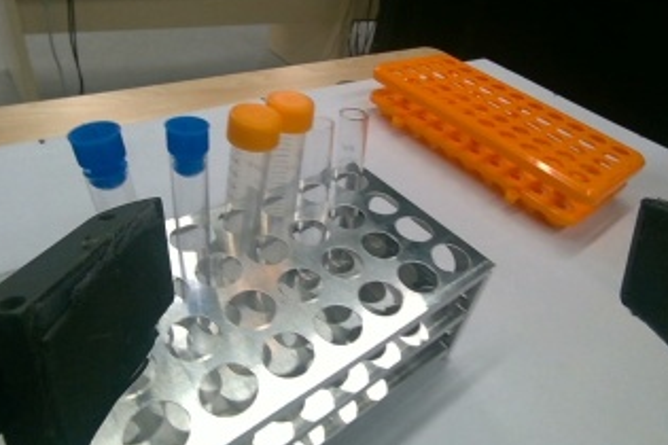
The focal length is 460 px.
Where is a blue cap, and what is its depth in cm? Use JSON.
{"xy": [187, 126], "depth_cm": 16.9}
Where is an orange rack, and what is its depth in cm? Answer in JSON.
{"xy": [554, 166], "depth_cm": 36.4}
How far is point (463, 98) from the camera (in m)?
0.448
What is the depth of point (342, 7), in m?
1.885
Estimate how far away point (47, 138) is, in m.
0.354
